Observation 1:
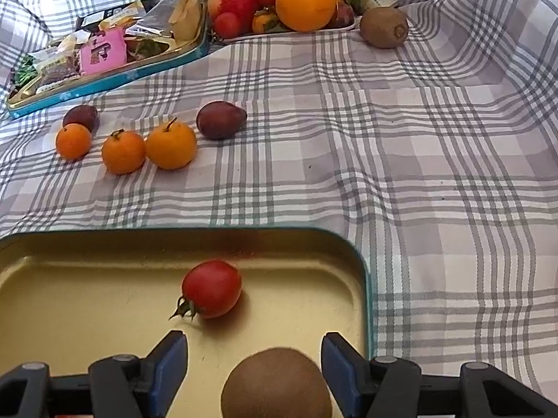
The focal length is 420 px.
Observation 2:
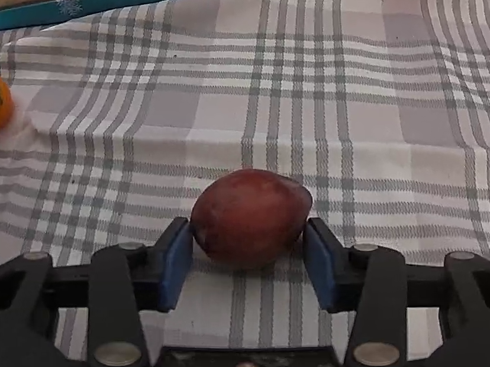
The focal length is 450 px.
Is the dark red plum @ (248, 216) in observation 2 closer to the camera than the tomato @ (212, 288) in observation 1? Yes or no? Yes
